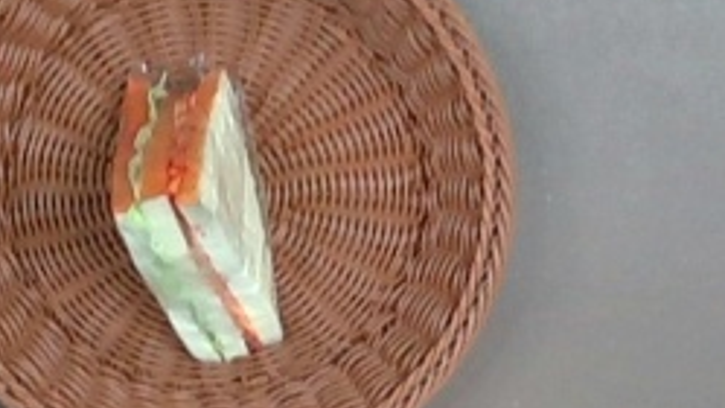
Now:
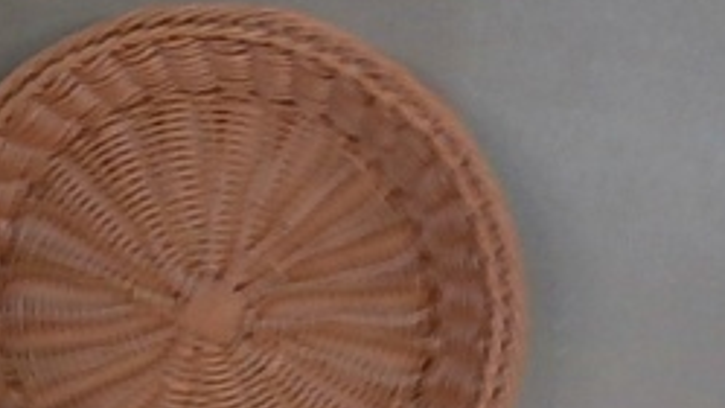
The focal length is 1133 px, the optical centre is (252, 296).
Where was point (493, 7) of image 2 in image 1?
out of view
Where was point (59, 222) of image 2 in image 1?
[59, 120]
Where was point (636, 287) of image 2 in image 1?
[614, 127]
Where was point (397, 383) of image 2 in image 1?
[397, 242]
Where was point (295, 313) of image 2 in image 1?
[293, 184]
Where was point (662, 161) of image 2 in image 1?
[627, 4]
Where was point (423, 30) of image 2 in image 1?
out of view
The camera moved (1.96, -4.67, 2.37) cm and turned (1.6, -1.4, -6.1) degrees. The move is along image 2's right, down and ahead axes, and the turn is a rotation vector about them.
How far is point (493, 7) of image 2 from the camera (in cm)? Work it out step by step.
Same point in image 1: out of view, so can't triangulate
Depth ≈ 55.4 cm
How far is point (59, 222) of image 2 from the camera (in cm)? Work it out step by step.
Same point in image 1: (59, 120)
Lens distortion: small
With the camera's turn undone = (59, 120) rotated by (-1.6, 1.4, 6.1) degrees = (106, 135)
Disparity in y = 135 - 222 = -87 px
Pixels from centre = 135 - 296 = -161 px
Depth = (focal length * move down - pixels from centre * move ahead) / disparity = (1133 * (-4.67) - (-161) * 2.37) / (-87) = (-5291.11 - (-381.57)) / (-87) = -4909.54 / (-87) = 56.4 cm
